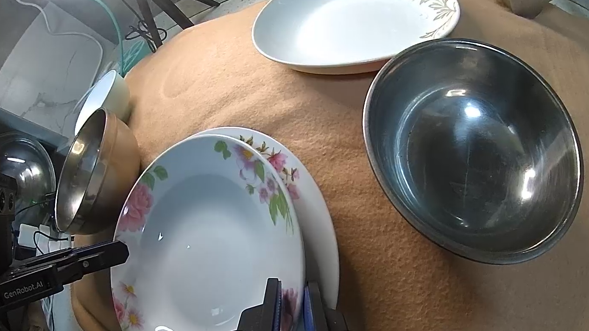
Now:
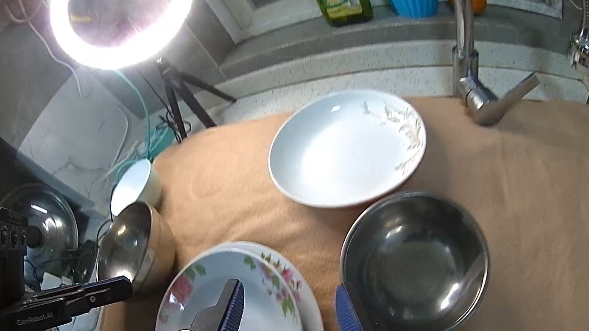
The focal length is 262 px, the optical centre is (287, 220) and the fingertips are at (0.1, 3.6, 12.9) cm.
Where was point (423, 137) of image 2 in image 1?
[455, 4]
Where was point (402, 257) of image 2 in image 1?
[450, 132]
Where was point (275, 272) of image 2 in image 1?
[258, 156]
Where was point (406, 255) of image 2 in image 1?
[454, 130]
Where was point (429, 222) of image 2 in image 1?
[484, 88]
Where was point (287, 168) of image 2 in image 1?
[277, 38]
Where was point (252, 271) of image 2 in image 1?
[227, 160]
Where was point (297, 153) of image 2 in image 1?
[291, 24]
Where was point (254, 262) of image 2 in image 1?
[228, 147]
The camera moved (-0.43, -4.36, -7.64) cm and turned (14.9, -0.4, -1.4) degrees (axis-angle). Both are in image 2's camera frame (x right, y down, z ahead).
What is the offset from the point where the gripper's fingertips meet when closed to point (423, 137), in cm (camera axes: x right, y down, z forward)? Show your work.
Match in image 1: (455, 4)
Lens distortion: too large to triangulate
Estimated depth ≈ 22.9 cm
Right of the camera ≈ 13.7 cm
Down from the camera ≈ -8.4 cm
From the fingertips = (right, down, depth) - fingertips = (13.7, -8.4, 22.9) - (0.1, 3.6, 12.9) = (13.6, -12.0, 10.0) cm
Is that point where the fingertips would close? no
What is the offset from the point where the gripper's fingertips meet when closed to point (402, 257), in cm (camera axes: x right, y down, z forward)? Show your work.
Match in image 1: (450, 132)
Lens distortion: too large to triangulate
Estimated depth ≈ 20.1 cm
Right of the camera ≈ 9.5 cm
Down from the camera ≈ 3.0 cm
From the fingertips = (right, down, depth) - fingertips = (9.5, 3.0, 20.1) - (0.1, 3.6, 12.9) = (9.4, -0.6, 7.2) cm
Is that point where the fingertips would close? no
